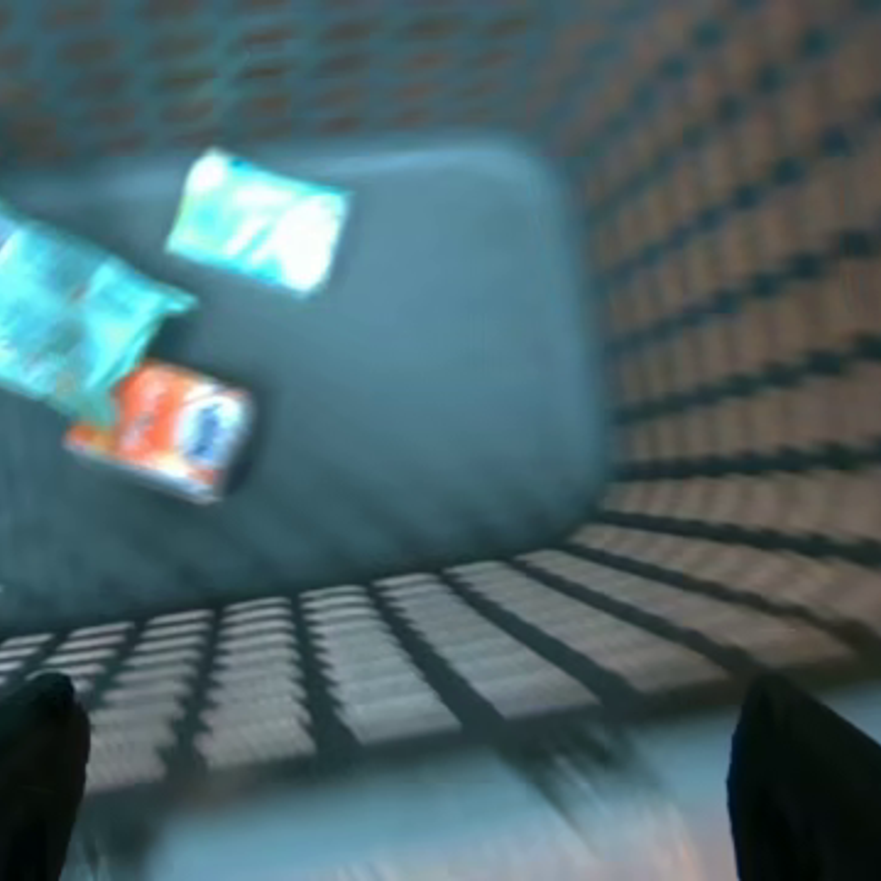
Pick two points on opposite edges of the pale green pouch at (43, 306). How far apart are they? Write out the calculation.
Physical size ≈ 7.8 cm
Edge pixels: (4, 384), (77, 240)
Apparent size = √((77 - 4)² + (384 - 240)²) = 161 px
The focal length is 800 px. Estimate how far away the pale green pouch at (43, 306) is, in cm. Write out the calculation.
Distance from the camera = focal length × physical size / apparent size = 800 × 7.8 / 161 = 38.8 cm
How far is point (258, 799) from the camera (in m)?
0.178
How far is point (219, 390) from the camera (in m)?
0.380
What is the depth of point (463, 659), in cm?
25.4
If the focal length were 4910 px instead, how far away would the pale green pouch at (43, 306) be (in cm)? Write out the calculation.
Distance from the camera = focal length × physical size / apparent size = 4910 × 7.8 / 161 = 237.9 cm
